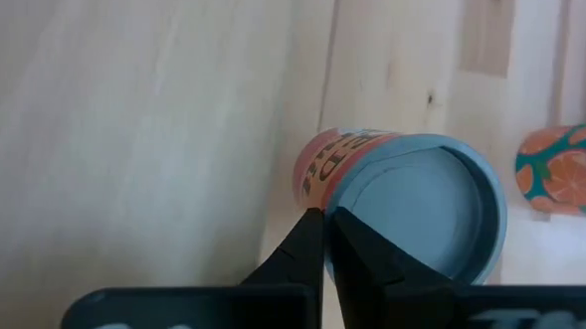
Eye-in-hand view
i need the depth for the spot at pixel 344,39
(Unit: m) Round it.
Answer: 0.22 m
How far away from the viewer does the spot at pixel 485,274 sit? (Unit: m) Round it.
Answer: 0.11 m
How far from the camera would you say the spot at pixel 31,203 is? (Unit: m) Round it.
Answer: 0.20 m
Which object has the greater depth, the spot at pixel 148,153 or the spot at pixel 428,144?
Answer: The spot at pixel 148,153
